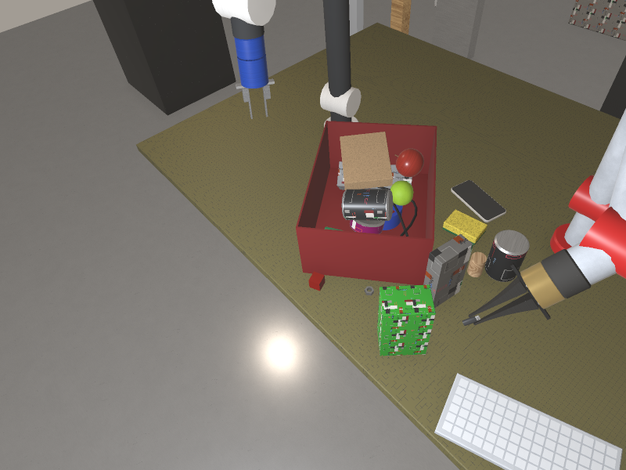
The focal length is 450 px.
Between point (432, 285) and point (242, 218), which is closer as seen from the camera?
point (432, 285)

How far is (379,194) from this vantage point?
40.55 inches

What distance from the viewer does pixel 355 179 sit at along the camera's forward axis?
1114 mm

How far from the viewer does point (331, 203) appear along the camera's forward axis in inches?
50.10

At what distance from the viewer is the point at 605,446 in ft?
2.633

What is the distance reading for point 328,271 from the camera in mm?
1102

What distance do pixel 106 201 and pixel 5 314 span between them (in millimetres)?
734

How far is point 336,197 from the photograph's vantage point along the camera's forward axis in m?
1.285

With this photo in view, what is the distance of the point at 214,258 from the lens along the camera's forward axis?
211.5 cm

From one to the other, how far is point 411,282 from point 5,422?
1.625 meters

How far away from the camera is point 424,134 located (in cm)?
121.7

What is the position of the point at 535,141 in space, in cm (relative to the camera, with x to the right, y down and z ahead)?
(68.5, -28.8, 138.1)

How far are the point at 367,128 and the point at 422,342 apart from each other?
0.610 meters

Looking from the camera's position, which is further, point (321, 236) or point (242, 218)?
point (242, 218)

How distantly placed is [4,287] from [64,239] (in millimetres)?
340

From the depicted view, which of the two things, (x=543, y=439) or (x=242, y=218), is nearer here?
(x=543, y=439)

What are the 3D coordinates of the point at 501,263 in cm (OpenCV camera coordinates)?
(42.7, 6.5, 101.4)
